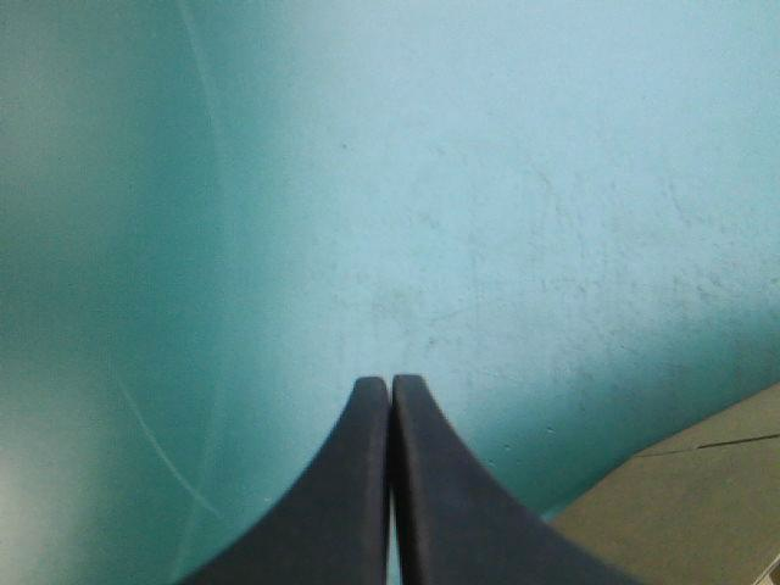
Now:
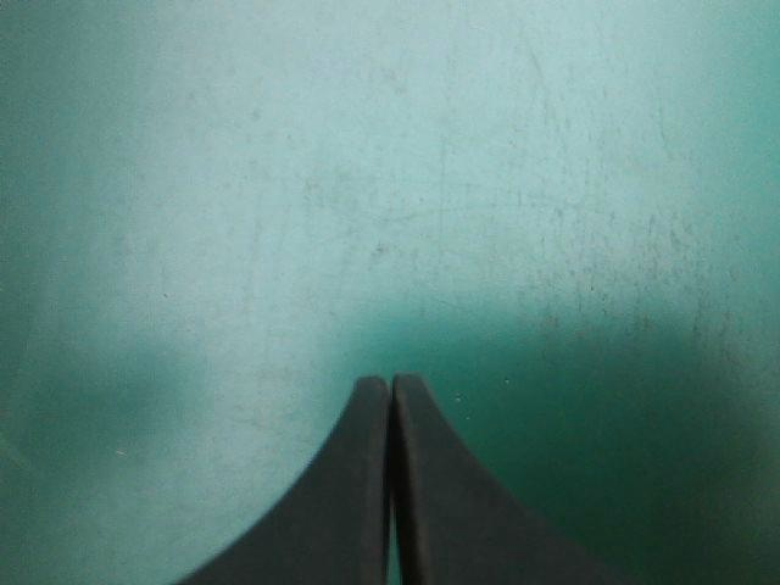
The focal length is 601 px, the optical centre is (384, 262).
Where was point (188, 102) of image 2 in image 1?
[290, 267]
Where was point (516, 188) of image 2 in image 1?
[538, 277]
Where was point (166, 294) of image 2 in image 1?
[288, 392]
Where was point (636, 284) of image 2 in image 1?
[667, 338]
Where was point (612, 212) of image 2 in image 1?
[633, 281]
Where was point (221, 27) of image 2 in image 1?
[305, 214]
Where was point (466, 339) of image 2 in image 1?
[509, 400]
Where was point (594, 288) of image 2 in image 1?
[623, 346]
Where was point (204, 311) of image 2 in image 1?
[313, 401]
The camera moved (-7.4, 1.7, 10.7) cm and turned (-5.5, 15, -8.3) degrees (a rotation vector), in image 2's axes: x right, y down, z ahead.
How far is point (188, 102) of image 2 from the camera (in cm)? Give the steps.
In image 1: (290, 267)
Lens distortion: small
With the camera's turn undone = (290, 267) rotated by (5.5, -15, 8.3) degrees = (122, 180)
Disparity in y = 180 − 102 = 78 px
Pixels from centre = 180 − 262 = -82 px
Depth = (focal length × move down − pixels from centre × move ahead) / disparity = (601 × 1.7 − (-82) × 10.7) / 78 = (1021.7 − (-877.4)) / 78 = 1899.1 / 78 = 24.3 cm
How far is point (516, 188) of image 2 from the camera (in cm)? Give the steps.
In image 1: (538, 277)
Lens distortion: small
With the camera's turn undone = (538, 277) rotated by (5.5, -15, 8.3) degrees = (378, 230)
Disparity in x = 378 − 516 = -138 px
Pixels from centre = 378 − 384 = -6 px
Depth = (focal length × move right − pixels from centre × move ahead) / disparity = (601 × (-7.4) − (-6) × 10.7) / (-138) = (-4447.4 − (-64.2)) / (-138) = -4383.2 / (-138) = 31.8 cm
